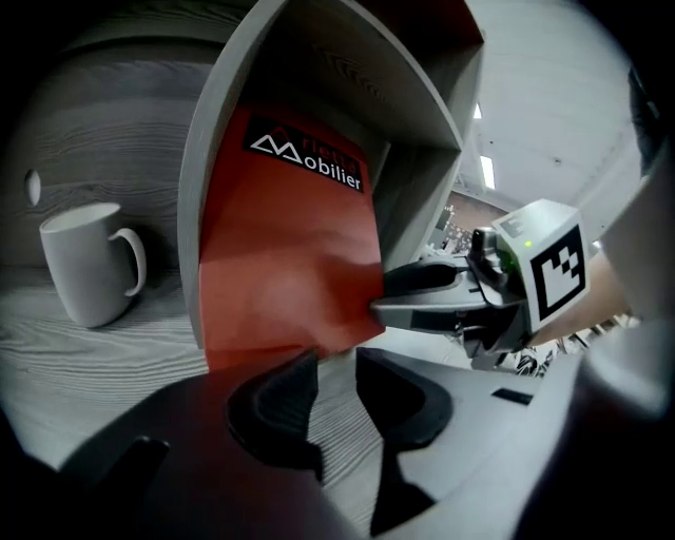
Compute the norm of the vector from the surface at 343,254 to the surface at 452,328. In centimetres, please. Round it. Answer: 11 centimetres
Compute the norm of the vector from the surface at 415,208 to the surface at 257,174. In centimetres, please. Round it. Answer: 22 centimetres
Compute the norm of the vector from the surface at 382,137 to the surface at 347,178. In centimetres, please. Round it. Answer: 16 centimetres
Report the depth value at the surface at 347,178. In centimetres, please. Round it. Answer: 17 centimetres
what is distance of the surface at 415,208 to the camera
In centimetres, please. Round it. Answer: 22 centimetres
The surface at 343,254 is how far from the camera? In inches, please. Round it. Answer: 6 inches
